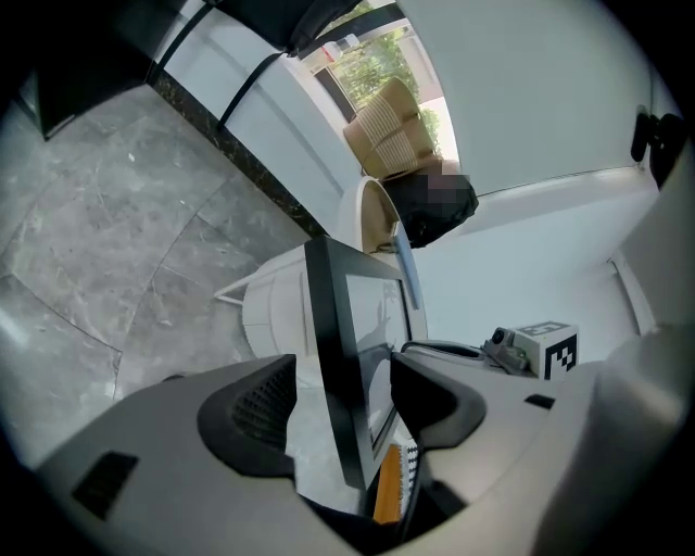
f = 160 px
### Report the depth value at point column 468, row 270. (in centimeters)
84.8 cm.

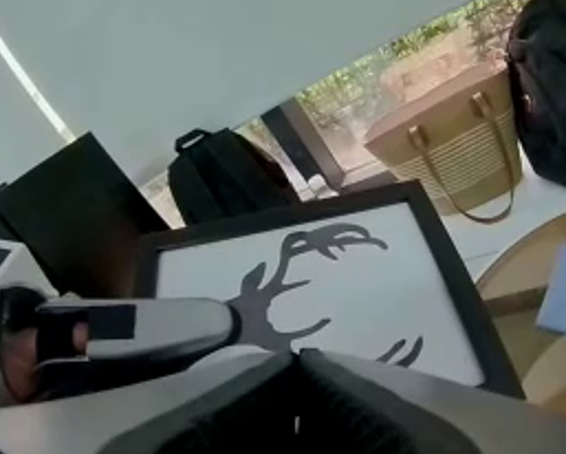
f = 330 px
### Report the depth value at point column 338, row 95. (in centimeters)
107.2 cm.

